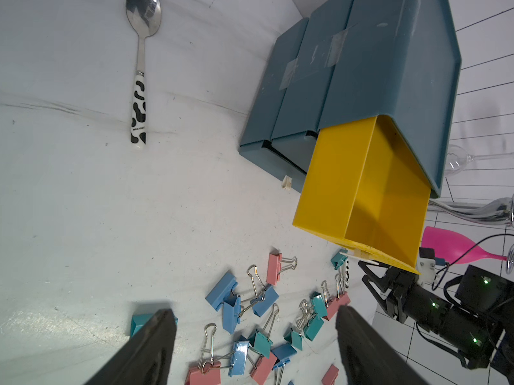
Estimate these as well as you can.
Input: If we only count the gripper's forward direction, how far is the matching spoon at x=140, y=100 from the fingertips?
Output: around 211 mm
Input: How far is the matching spoon at x=140, y=100 displaced sideways from the gripper fingers?
Output: left by 128 mm
